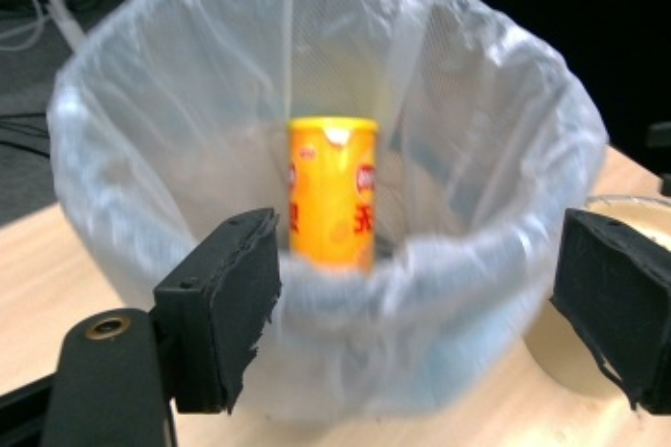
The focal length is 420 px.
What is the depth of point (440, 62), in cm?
27.8
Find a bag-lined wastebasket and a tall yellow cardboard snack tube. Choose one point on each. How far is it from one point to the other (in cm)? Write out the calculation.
Bag-lined wastebasket: pixel (214, 60), depth ≈ 26.0 cm
Tall yellow cardboard snack tube: pixel (330, 139), depth ≈ 29.1 cm
Gap in the image plane ≈ 8.1 cm
Depth gap = 29.1 - 26.0 = 3.1 cm
Total distance = sqrt(gap in the image plane^2 + depth gap^2) = sqrt(8.1^2 + 3.1^2) = 8.7 cm
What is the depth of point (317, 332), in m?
0.136
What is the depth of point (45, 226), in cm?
43.4
